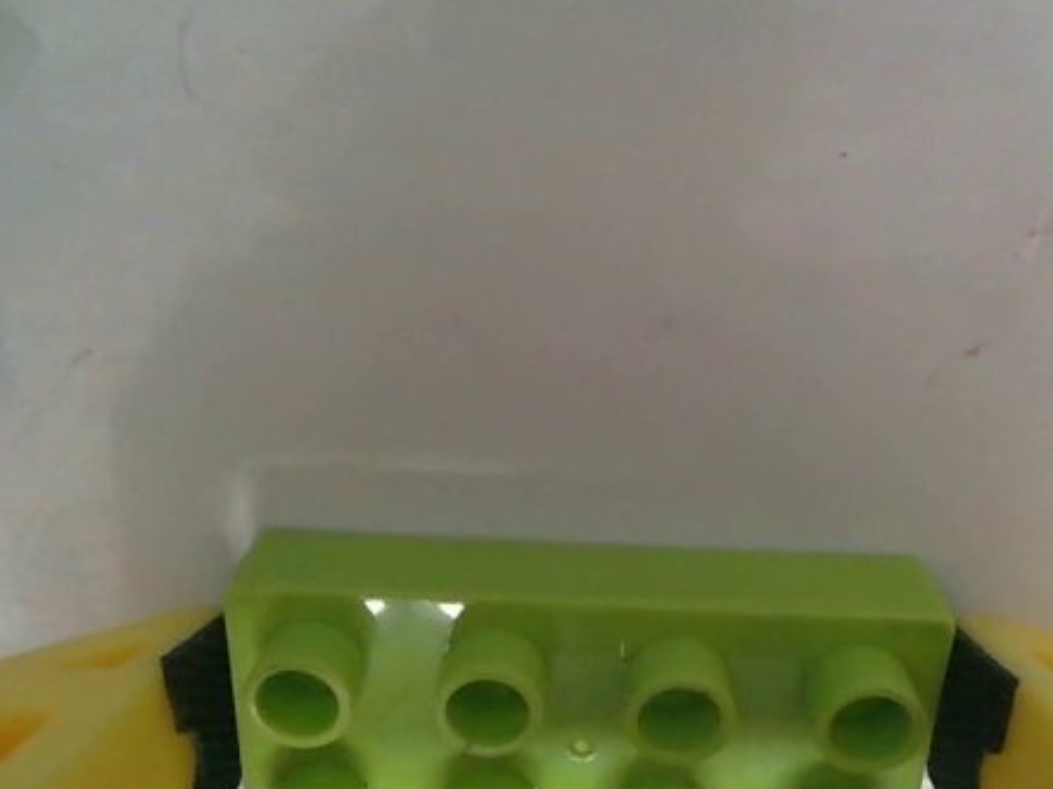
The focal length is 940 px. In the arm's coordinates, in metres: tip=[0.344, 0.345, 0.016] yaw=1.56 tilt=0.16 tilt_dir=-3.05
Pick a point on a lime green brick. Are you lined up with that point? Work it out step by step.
Lime green brick: at (672, 719)
Where the gripper would land: (590, 660)
Gap right in the picture ≈ 0.008 m
Gap up in the picture ≈ 0.002 m
Picture right, in the arm's axes = (cos(yaw), sin(yaw)) = (cos(1.56), sin(1.56)) = (0.011, 1.000)
Picture up, in the arm's axes = (-sin(yaw), cos(yaw)) = (-1.000, 0.011)
Move = gap right · picture right + gap up · picture up = 0.008 · (0.011, 1.000) + 0.002 · (-1.000, 0.011) = (-0.002, 0.008) m
New position = tip + move = (0.344, 0.345) + (-0.002, 0.008) = (0.342, 0.353) m
Distance to move = √((-0.002)² + 0.008²) = 0.008 m
Lined up (within 0.02 m)? 0.008 < 0.02, so yes
